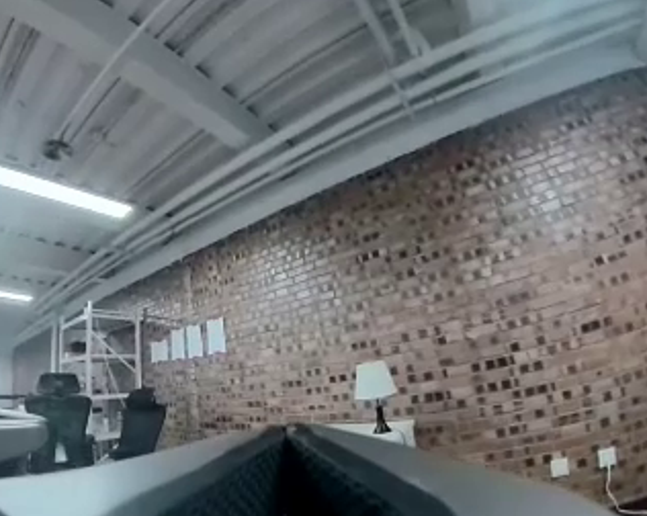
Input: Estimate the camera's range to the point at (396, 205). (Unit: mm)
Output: 1882 millimetres
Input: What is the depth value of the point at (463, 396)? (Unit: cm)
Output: 146.6 centimetres
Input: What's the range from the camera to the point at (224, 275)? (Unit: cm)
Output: 245.7 centimetres
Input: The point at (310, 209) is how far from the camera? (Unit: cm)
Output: 218.4 centimetres
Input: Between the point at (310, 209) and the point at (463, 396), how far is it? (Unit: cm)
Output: 152.1 centimetres
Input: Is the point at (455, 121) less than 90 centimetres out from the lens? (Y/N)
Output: N
